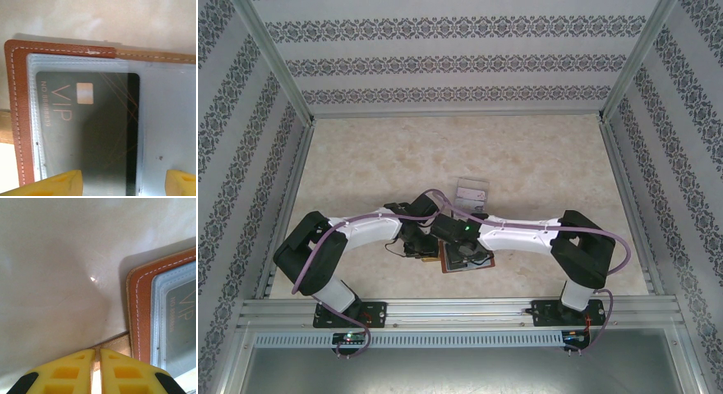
Question: what sideways move puts the gripper in line with the dark grey VIP card at 91,136?
Answer: left: 2 centimetres

Question: How far do the fingertips need to slide left or right to match up with the open reddish-brown leather card holder at 16,113?
Answer: left: 6 centimetres

Question: After going 3 centimetres forward, am I still short of the dark grey VIP card at 91,136? (Y/N)
Answer: N

Question: How far into the scene is the open reddish-brown leather card holder at 16,113, counting from the camera?
Answer: 10 centimetres

